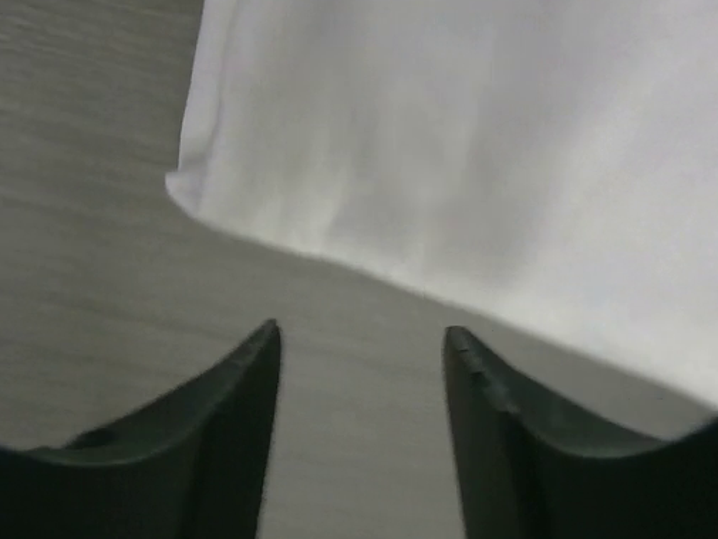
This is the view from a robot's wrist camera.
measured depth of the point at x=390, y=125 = 162 mm.
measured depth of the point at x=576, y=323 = 202 mm.
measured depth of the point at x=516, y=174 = 169 mm.
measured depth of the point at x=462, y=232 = 181 mm.
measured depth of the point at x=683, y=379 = 216 mm.
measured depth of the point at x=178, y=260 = 192 mm.
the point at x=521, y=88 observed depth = 154 mm.
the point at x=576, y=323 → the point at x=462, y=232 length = 59 mm.
